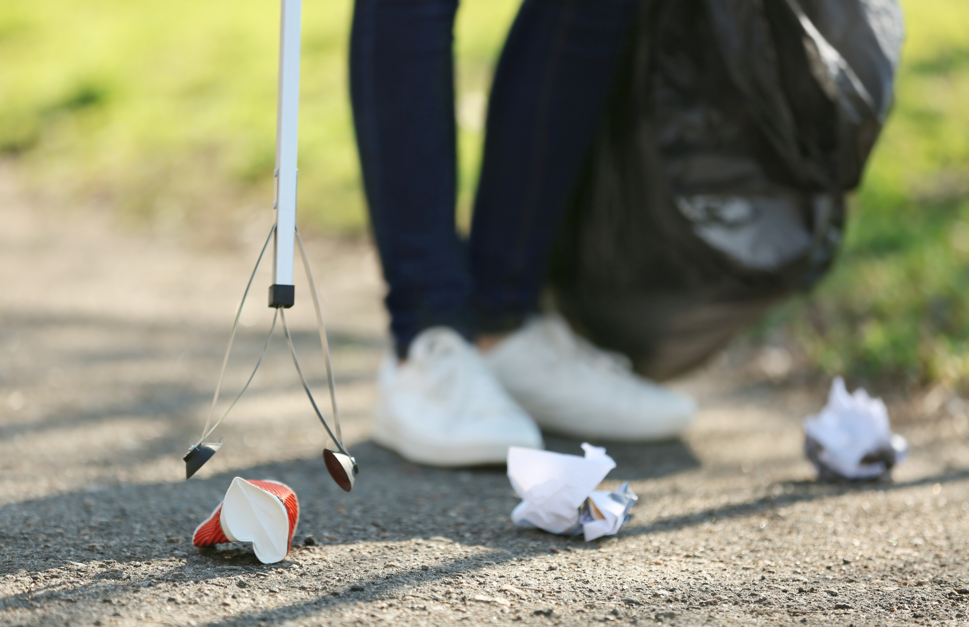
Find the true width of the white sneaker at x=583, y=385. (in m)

0.099 m

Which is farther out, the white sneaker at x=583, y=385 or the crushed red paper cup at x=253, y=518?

the white sneaker

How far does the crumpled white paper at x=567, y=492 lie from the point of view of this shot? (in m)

1.013 m

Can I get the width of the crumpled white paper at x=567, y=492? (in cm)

9.9 cm

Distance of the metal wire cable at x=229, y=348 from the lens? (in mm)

938 mm

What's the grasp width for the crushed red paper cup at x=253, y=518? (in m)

0.076 m

